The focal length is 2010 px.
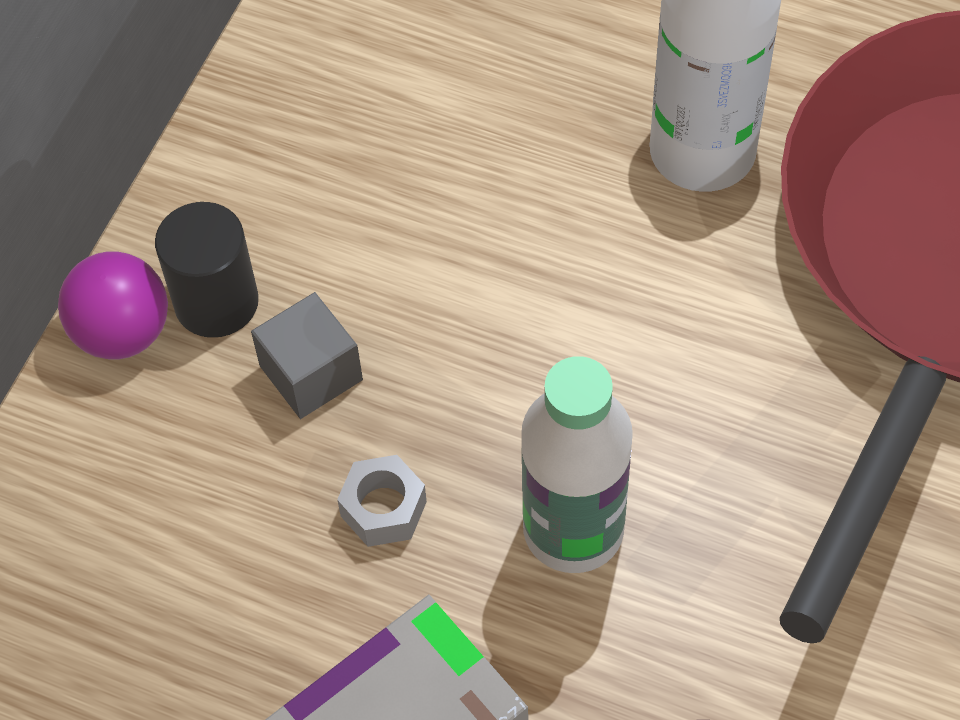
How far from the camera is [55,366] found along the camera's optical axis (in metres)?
1.072

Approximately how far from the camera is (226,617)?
0.999 metres

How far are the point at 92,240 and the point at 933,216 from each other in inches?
21.84

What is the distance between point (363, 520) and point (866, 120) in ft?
1.212

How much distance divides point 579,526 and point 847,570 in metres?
0.127

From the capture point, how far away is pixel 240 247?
1.030 metres

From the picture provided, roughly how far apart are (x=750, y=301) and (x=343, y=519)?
0.249 m

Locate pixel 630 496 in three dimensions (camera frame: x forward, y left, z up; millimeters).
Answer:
(1026, -77, -70)

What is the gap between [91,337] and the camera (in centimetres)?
103.5

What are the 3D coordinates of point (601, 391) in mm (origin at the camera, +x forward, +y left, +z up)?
(887, -54, -14)

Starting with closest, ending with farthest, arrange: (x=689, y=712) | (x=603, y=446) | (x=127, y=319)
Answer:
1. (x=603, y=446)
2. (x=689, y=712)
3. (x=127, y=319)

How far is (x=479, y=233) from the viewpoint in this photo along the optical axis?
43.56 inches

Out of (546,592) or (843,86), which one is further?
(843,86)

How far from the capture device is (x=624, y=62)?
3.809ft

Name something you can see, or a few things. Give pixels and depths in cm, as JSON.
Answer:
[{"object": "cube", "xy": [307, 355], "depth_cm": 102.6}, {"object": "nut", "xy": [375, 479], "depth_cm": 102.2}]

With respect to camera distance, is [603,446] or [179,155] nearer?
[603,446]

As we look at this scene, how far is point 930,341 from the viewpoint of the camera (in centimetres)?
106.1

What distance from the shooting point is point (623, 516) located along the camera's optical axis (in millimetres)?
984
